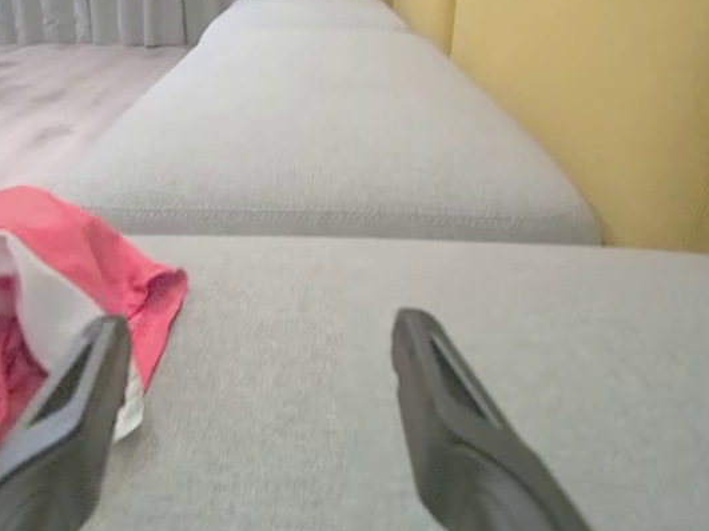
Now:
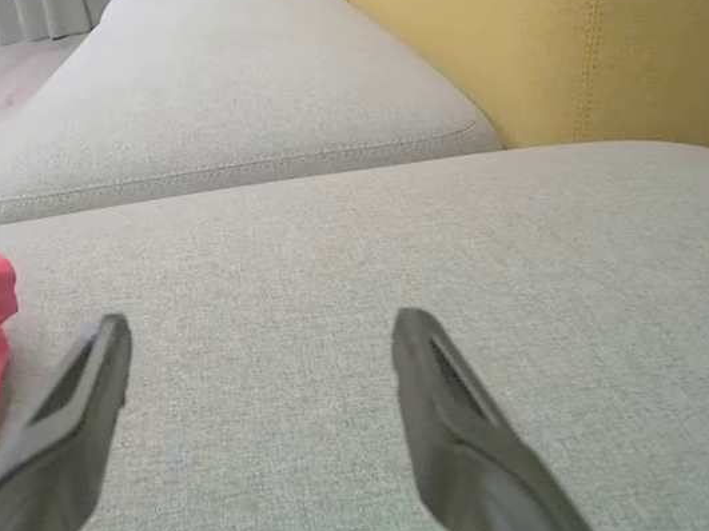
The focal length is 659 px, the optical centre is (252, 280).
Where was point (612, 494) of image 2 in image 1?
out of view
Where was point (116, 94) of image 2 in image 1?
[216, 119]
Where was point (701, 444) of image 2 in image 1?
out of view
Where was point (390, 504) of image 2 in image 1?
out of view
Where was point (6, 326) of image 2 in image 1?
hidden
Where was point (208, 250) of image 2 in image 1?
[306, 304]
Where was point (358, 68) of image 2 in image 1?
[461, 133]
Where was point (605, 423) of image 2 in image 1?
out of view
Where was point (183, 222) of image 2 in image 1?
[280, 268]
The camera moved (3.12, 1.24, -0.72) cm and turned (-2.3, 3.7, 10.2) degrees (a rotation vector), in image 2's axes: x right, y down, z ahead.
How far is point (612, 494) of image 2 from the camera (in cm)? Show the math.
In image 1: out of view, so can't triangulate
Depth by eye ≈ 20.4 cm
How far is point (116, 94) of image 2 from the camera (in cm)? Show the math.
In image 1: (216, 119)
Lens distortion: small
Corrected for the turn = (216, 119) rotated by (2.3, -3.7, -10.2) degrees = (142, 102)
Disparity in x = 142 − 116 = 26 px
Pixels from centre = 142 − 252 = -110 px
Depth = (focal length × move right − pixels from centre × move ahead) ÷ disparity = (659 × 3.12 − (-110) × (-0.72)) ÷ 26 = (2056.08 − 79.2) ÷ 26 = 1976.88 ÷ 26 = 76.0 cm
